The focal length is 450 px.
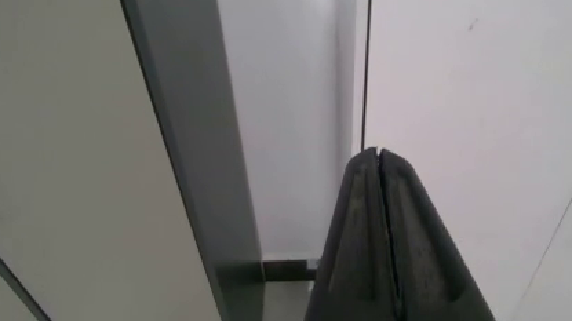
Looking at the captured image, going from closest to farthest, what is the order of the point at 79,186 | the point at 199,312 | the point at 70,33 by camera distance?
the point at 70,33 → the point at 79,186 → the point at 199,312

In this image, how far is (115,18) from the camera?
0.352 m

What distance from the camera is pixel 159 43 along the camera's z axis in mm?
386

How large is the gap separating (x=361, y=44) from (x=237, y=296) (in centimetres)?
46.0

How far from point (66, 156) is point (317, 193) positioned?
444mm

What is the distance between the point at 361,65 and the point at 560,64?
0.161 meters

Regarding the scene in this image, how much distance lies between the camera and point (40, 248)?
1.733 feet

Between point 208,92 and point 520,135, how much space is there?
1.123ft

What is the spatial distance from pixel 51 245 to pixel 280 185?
367 millimetres

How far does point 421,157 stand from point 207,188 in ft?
0.804

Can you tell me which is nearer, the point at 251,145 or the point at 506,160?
the point at 506,160

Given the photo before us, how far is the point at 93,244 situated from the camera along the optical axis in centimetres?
51.9

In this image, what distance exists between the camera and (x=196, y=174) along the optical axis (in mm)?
485

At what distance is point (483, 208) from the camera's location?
1.495 feet

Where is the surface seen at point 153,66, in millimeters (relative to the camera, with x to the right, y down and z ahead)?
(-103, -74, 377)

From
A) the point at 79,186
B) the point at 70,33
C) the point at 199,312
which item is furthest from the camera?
the point at 199,312

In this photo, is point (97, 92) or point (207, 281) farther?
point (207, 281)

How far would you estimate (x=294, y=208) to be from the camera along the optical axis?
82.5 cm

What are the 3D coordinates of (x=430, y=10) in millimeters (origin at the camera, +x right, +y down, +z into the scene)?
(106, -110, 324)

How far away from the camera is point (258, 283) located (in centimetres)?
87.2

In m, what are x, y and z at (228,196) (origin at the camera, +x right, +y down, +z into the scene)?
(-0.077, 0.050, 0.633)

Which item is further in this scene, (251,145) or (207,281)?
(251,145)

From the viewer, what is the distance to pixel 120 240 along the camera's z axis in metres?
0.512
